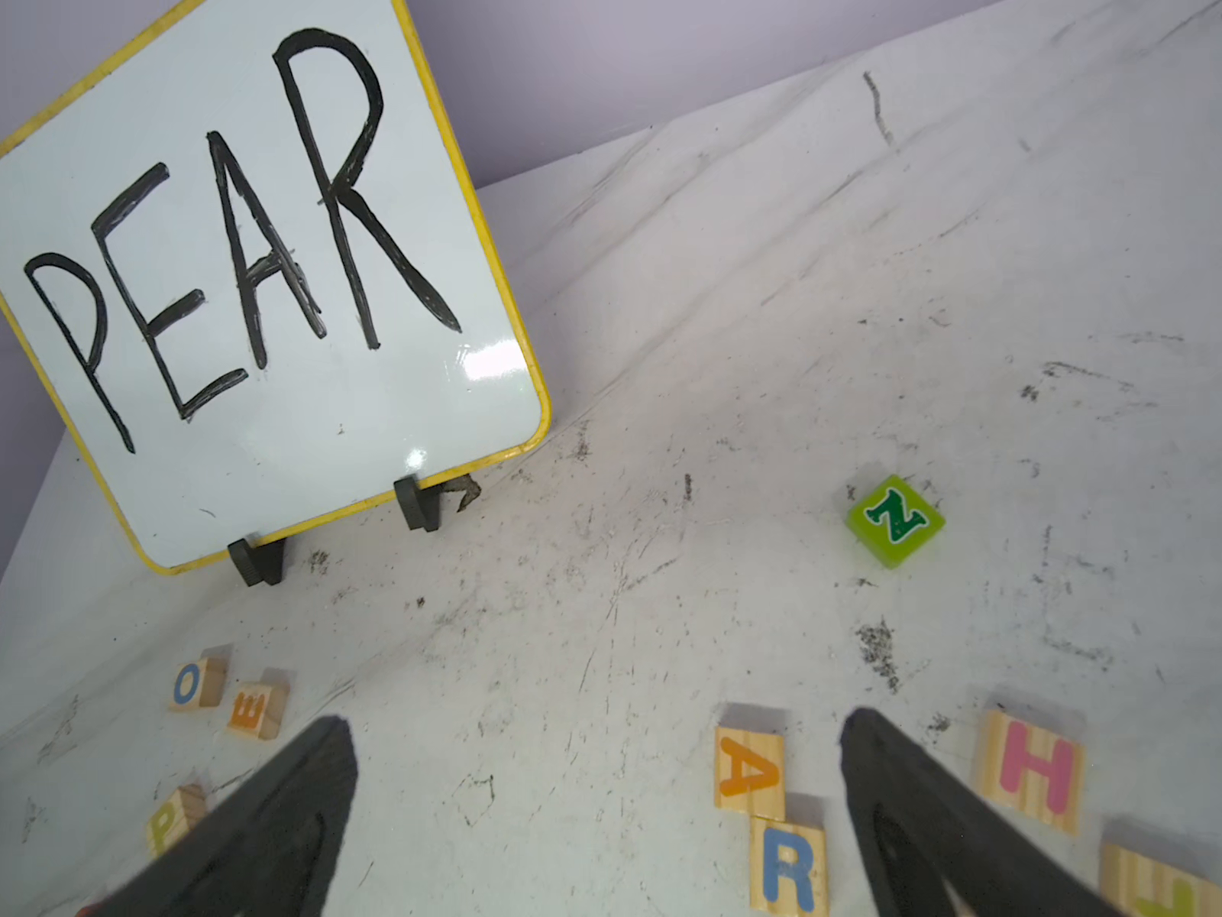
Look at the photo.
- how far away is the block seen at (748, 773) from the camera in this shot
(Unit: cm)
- 22.5 cm
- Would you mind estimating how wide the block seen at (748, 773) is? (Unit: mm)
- 29 mm
